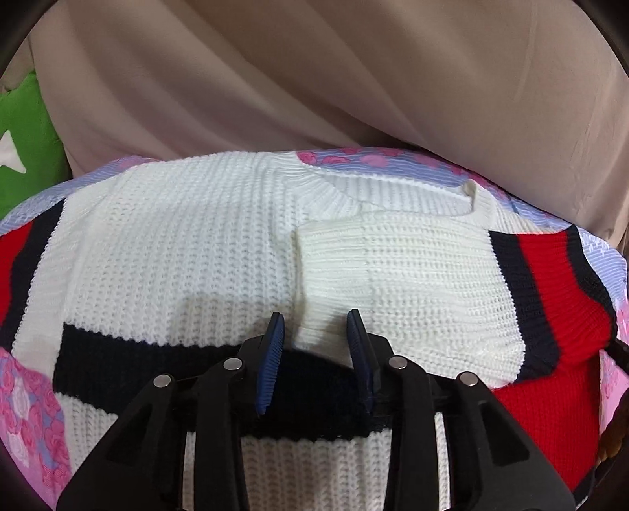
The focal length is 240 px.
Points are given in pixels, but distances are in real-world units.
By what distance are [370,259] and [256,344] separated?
0.273 feet

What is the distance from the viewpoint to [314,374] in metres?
0.11

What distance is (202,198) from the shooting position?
15.4 cm

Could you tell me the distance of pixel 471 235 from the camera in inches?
6.67

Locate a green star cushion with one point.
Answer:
(24, 157)

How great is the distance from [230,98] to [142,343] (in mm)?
247

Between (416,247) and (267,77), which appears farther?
(267,77)

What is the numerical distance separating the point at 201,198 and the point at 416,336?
163 millimetres

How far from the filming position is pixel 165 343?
4.21 inches

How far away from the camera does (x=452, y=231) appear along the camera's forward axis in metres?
0.16

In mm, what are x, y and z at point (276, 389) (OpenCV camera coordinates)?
(-17, 61, 105)

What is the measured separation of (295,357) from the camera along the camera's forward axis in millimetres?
115

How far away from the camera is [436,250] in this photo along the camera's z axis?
15.3cm

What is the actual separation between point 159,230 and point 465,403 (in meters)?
0.18

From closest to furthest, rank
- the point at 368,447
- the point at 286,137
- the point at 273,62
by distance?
the point at 368,447 → the point at 273,62 → the point at 286,137

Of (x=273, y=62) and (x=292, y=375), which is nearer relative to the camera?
(x=292, y=375)

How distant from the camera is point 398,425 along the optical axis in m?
0.06

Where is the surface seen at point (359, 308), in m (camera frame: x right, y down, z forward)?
(0.026, 0.025, 0.129)
